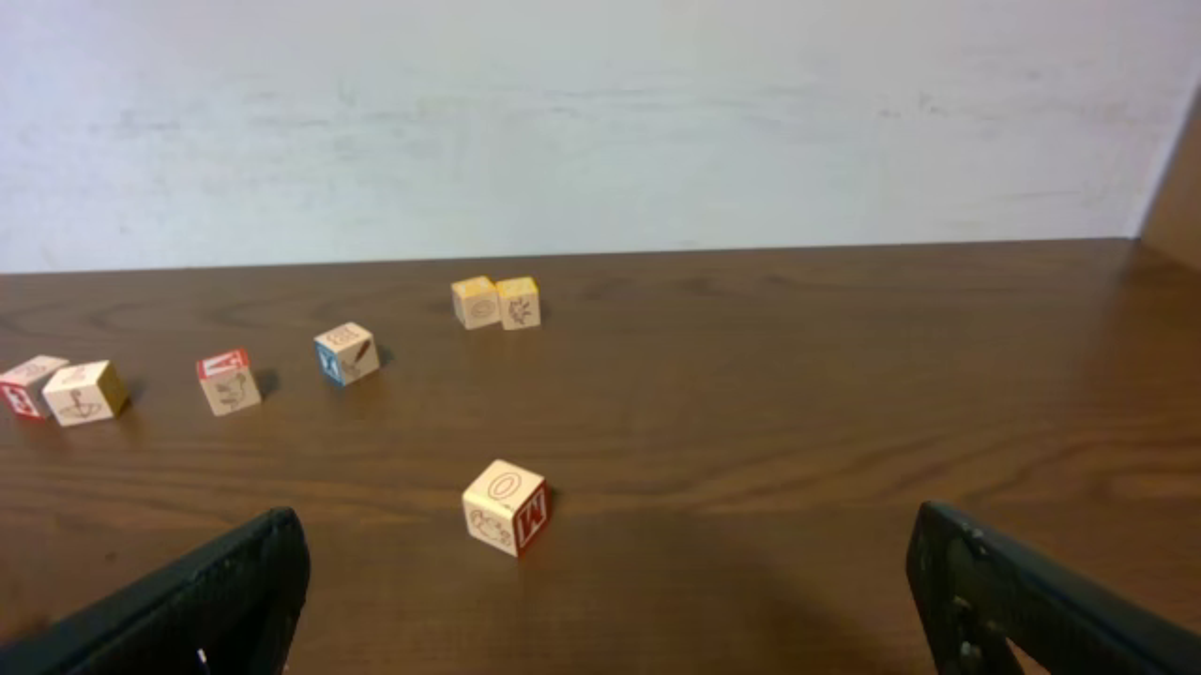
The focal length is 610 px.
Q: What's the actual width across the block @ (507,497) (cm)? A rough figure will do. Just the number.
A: 4
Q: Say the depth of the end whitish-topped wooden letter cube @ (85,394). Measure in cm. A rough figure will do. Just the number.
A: 39
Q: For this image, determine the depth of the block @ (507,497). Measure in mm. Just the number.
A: 290
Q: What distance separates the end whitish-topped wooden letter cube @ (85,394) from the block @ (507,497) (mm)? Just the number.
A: 303
